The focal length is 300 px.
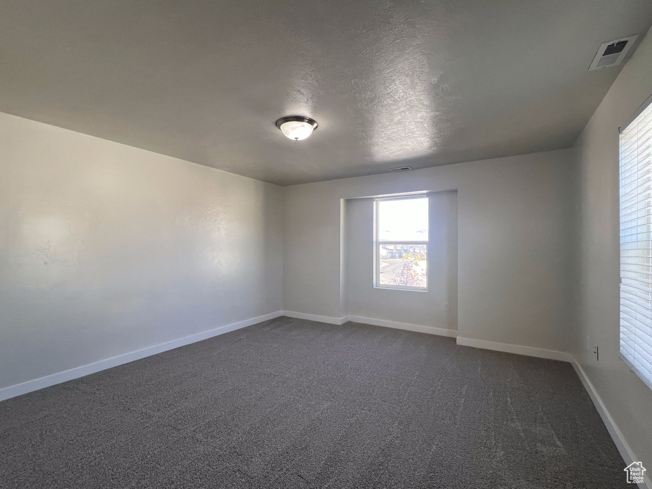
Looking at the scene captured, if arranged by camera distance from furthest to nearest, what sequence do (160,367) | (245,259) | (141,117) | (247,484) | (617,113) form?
(245,259)
(160,367)
(141,117)
(617,113)
(247,484)

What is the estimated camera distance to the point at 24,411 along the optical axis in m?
2.49

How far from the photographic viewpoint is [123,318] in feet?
11.7

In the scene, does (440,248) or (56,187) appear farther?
(440,248)

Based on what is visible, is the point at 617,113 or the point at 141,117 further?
the point at 141,117

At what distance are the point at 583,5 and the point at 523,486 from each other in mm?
2567

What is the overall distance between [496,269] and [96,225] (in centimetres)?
496

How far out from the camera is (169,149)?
3.73 m

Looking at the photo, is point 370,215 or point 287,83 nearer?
point 287,83

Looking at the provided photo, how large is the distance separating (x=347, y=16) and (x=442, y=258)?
12.7ft

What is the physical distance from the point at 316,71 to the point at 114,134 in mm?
2509

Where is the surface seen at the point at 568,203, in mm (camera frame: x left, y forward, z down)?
(-2954, 3639, -499)

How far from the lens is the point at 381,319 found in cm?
523

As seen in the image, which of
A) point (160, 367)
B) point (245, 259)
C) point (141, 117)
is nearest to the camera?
point (141, 117)

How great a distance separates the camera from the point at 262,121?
2.81 m

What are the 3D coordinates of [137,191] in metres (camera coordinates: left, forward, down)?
(2.33, 3.70, -0.65)

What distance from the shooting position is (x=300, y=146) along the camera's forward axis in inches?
140

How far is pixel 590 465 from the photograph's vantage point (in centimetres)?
188

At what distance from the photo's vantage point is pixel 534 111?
2.60 metres

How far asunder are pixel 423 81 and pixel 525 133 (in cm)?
170

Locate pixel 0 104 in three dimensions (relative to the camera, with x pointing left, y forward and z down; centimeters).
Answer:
(274, 253, -118)

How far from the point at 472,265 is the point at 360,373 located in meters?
2.23

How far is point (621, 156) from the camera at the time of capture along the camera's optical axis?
6.60 feet
